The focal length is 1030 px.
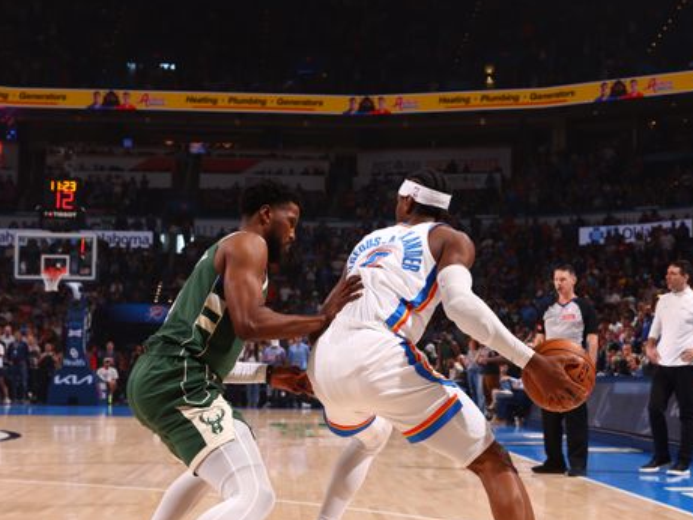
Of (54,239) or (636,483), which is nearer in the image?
(636,483)

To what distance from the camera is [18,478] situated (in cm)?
889

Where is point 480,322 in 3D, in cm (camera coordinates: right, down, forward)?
(51, 24, 388)

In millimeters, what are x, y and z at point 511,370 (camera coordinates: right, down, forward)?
(3339, 2230, 20567)

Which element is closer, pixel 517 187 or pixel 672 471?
pixel 672 471

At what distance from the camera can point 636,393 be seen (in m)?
13.5

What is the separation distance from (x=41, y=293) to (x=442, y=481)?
24.4 m

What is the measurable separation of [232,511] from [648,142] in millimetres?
32969

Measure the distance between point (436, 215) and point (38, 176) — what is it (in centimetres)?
3496

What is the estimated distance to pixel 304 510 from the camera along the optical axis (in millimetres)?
7196

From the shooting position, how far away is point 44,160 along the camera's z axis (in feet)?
124

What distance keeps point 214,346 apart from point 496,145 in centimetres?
3389

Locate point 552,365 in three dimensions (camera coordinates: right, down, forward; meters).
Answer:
(0.80, 0.41, 3.94)

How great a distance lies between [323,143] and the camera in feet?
126

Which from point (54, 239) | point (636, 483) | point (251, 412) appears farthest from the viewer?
point (54, 239)

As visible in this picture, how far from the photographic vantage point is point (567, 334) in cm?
942

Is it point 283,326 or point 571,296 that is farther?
point 571,296

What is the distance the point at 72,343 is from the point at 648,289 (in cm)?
1417

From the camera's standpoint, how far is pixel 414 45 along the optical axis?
3793 centimetres

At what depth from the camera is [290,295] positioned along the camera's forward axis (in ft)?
101

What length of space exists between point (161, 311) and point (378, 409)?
27151 mm

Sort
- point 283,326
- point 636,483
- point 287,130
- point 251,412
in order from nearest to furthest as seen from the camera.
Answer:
1. point 283,326
2. point 636,483
3. point 251,412
4. point 287,130

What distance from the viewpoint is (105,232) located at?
32.9 metres
